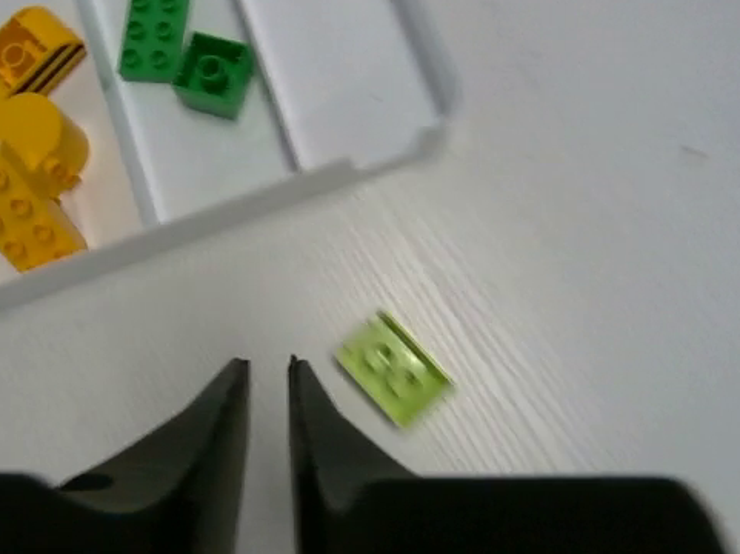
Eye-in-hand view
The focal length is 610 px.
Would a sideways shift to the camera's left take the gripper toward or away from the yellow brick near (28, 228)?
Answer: Toward.
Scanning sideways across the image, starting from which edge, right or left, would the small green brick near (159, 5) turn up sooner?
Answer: Left.
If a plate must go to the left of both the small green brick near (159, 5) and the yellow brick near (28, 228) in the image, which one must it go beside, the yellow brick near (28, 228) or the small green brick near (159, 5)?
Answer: The yellow brick.
